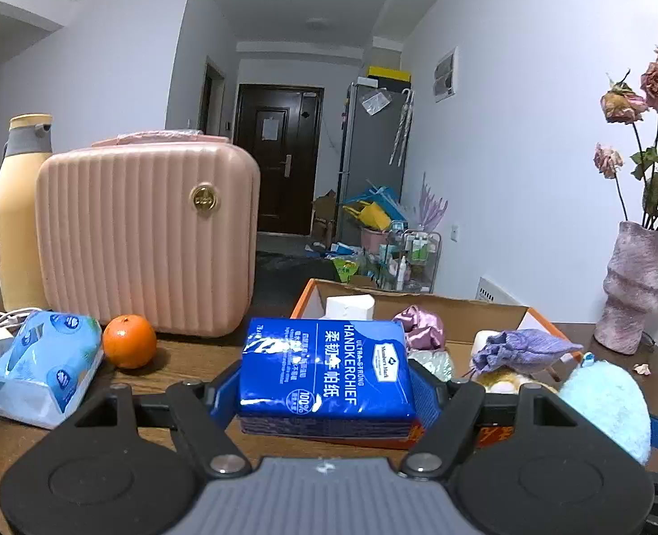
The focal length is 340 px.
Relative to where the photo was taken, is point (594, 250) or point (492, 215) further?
point (492, 215)

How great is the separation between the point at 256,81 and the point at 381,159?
7.983 feet

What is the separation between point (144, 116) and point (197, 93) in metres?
0.795

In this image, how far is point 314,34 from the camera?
3.349m

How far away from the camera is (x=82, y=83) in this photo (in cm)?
191.8

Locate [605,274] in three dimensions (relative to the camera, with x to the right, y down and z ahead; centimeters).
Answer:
(77.1, 0.9, 70.4)

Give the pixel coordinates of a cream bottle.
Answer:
(17, 208)

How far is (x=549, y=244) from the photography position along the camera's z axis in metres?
0.975

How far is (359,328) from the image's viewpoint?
0.146 m

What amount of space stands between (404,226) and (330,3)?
92.47 inches

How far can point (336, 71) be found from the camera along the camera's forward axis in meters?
3.994

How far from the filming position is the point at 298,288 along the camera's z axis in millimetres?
1134

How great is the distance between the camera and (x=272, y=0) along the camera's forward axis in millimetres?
2482

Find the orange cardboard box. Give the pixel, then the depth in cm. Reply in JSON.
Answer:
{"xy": [540, 318], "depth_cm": 39.0}

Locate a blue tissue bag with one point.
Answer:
(41, 370)

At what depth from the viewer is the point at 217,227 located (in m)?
0.339

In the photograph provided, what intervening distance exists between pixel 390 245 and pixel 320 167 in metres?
2.575

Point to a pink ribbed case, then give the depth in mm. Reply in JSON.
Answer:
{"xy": [149, 240], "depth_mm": 333}

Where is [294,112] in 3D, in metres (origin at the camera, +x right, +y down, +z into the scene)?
(-0.461, -2.085, 4.185)

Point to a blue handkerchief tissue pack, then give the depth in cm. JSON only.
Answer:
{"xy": [327, 372], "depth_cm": 12.7}

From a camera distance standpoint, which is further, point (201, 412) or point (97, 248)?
point (97, 248)

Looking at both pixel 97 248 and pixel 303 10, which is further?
pixel 303 10
